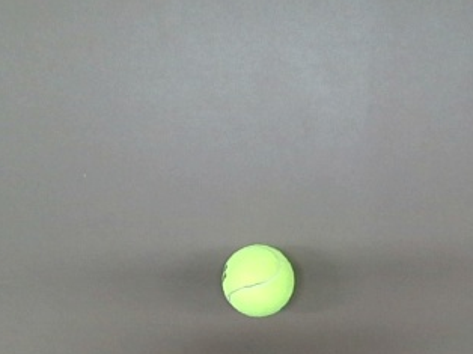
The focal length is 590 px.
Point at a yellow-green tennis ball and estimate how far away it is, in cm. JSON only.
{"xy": [258, 273], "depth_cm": 50.0}
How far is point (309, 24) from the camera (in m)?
0.521
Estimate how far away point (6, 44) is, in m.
0.526
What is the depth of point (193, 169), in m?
0.543
